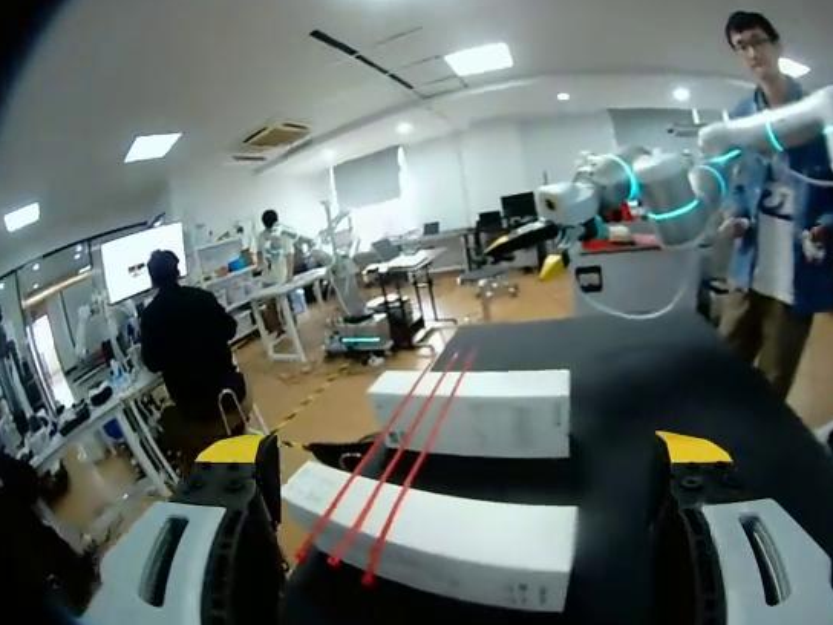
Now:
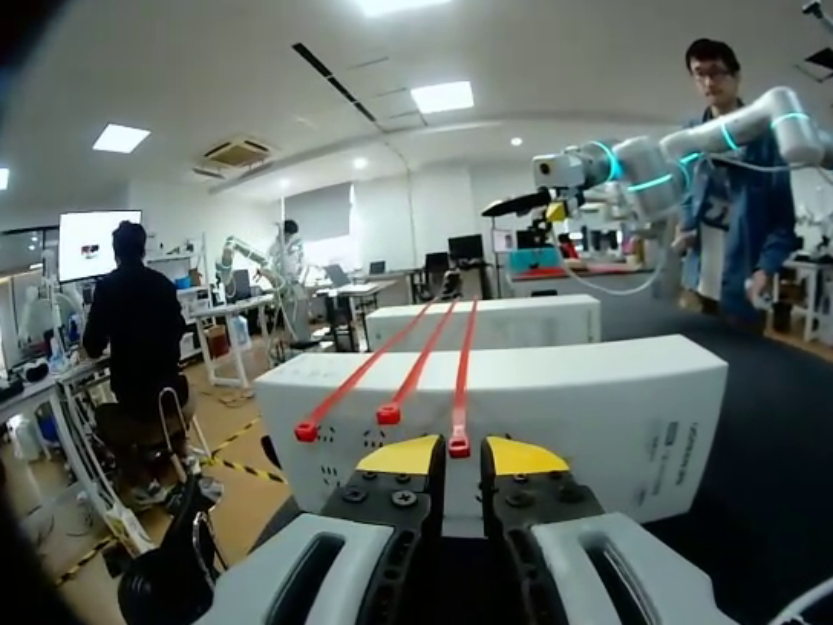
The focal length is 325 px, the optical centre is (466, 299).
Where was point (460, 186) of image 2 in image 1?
[510, 141]
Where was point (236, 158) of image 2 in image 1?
[276, 139]
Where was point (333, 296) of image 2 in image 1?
[382, 271]
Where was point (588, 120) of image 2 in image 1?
[635, 74]
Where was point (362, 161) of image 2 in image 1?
[406, 126]
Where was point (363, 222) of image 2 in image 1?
[414, 184]
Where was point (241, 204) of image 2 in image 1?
[288, 179]
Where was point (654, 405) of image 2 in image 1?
[503, 577]
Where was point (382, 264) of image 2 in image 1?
[435, 224]
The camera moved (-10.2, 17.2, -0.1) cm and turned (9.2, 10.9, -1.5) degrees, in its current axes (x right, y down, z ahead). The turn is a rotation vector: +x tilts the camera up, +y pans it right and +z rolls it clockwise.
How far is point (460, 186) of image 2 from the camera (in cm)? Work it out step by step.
In image 1: (510, 141)
Lens distortion: too large to triangulate
Depth ≈ 502.8 cm
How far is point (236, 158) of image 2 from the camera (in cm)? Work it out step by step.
In image 1: (276, 139)
Lens distortion: too large to triangulate
Depth ≈ 310.0 cm
